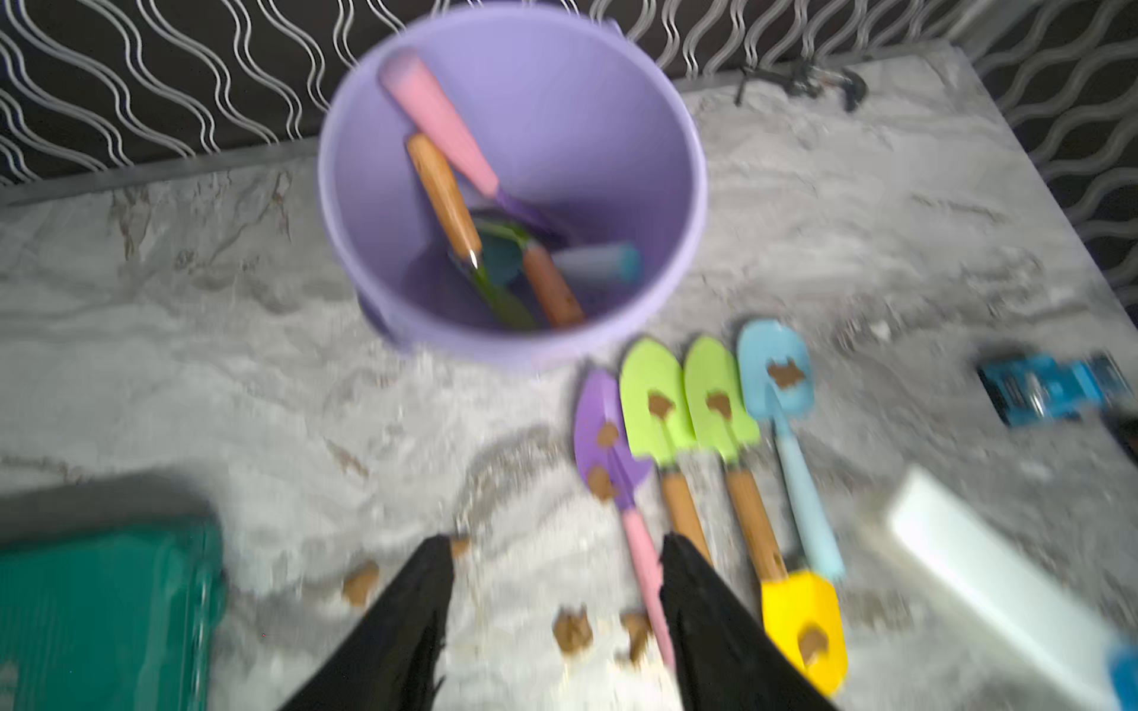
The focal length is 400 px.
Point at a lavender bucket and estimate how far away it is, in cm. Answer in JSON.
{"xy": [575, 114], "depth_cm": 28.5}
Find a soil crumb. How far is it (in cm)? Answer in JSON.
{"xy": [571, 628], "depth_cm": 31.0}
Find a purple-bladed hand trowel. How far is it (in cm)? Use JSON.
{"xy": [602, 452], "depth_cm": 34.4}
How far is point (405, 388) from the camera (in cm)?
35.0
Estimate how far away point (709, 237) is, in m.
0.42
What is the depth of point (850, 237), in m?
0.44
